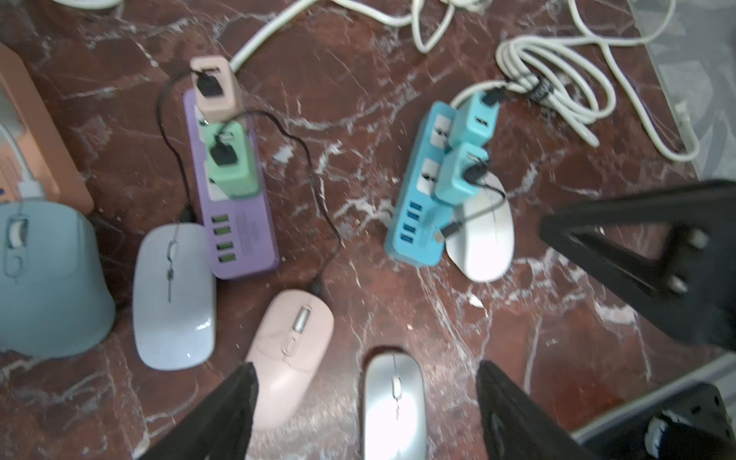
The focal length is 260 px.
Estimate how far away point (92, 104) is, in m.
0.24
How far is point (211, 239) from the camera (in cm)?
21.1
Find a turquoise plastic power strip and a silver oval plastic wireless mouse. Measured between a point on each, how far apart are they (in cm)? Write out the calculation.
Turquoise plastic power strip: at (423, 214), depth ≈ 25.1 cm
Silver oval plastic wireless mouse: at (395, 411), depth ≈ 22.4 cm
Difference across the image ≈ 16.3 cm
Depth difference = 25.1 - 22.4 = 2.7 cm
Total distance = √(difference across the image² + depth difference²) = √(16.3² + 2.7²) = 16.5 cm
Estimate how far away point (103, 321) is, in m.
0.20
